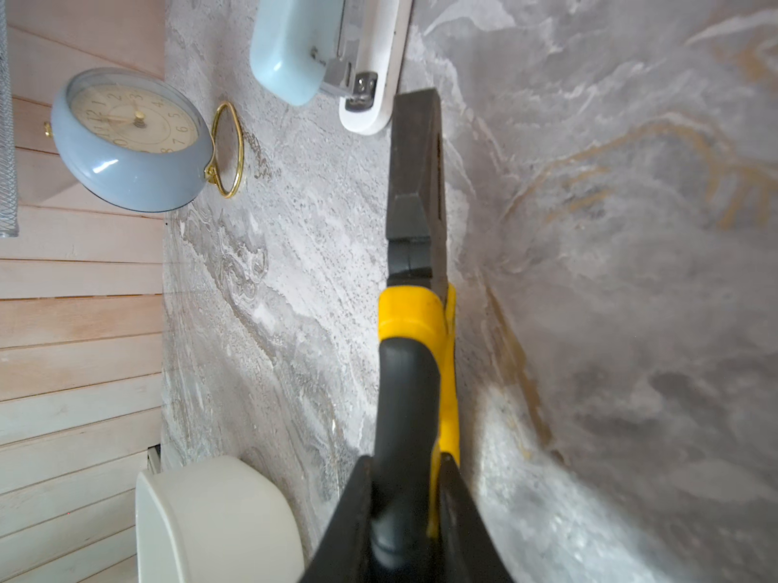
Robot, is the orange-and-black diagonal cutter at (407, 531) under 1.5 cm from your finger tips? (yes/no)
no
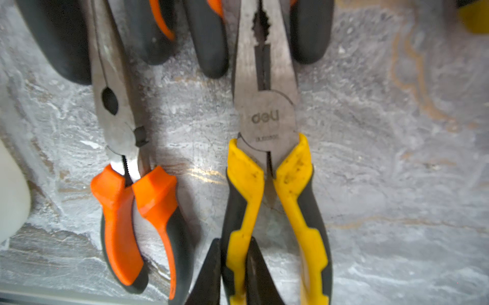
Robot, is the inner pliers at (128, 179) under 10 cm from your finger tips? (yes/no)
yes
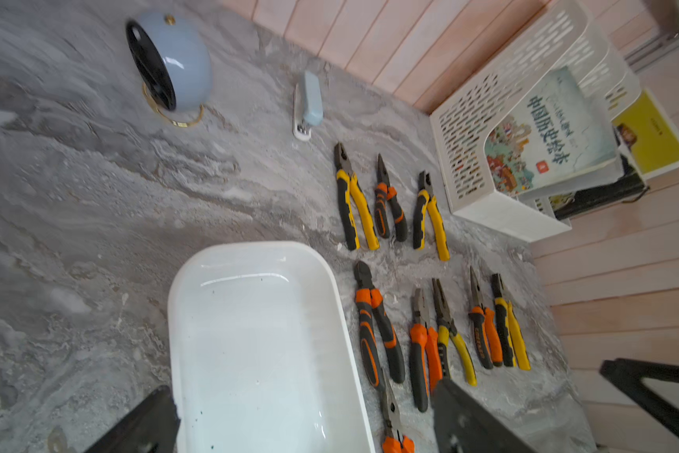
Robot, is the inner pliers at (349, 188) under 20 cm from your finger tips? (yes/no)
no
